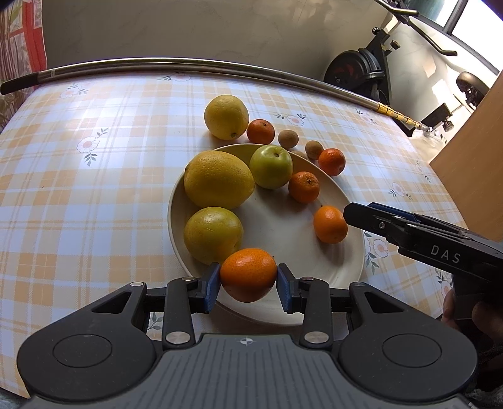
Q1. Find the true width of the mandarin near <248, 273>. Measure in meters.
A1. roughly 0.030 meters

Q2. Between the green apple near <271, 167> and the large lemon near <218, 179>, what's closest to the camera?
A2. the large lemon

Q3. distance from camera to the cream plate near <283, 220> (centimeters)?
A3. roughly 24.4 centimeters

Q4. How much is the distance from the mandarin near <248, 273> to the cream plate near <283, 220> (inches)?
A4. roughly 5.0 inches

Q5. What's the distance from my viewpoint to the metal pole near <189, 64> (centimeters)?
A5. roughly 38.5 centimeters

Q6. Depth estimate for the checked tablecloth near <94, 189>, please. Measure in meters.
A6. roughly 0.208 meters

